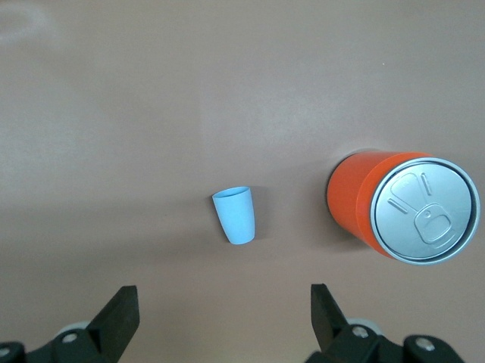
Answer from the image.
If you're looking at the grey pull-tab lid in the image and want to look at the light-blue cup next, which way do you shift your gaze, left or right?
left
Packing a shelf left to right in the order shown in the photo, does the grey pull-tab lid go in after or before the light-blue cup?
after
